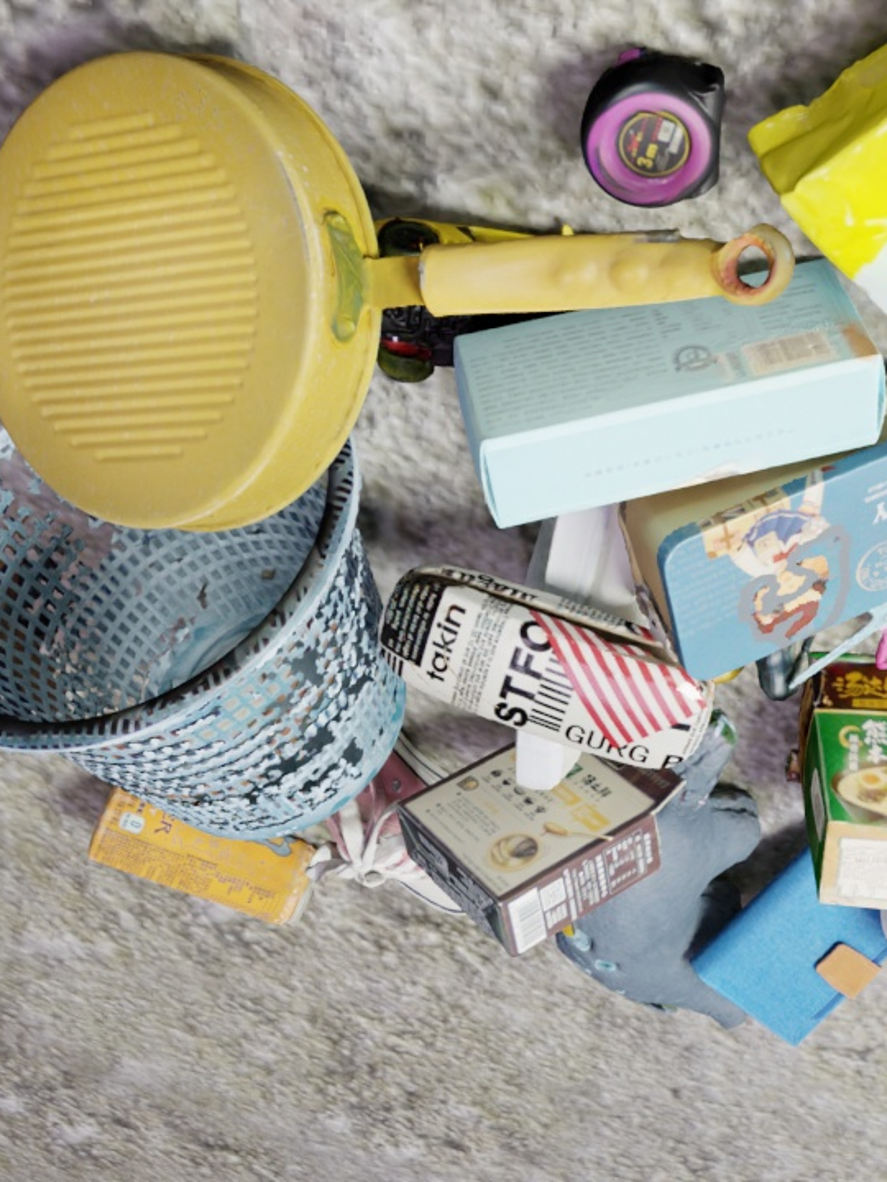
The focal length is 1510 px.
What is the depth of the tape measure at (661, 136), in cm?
60.7
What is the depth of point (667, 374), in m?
0.619
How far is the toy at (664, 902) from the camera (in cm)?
95.3
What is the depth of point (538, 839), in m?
0.815
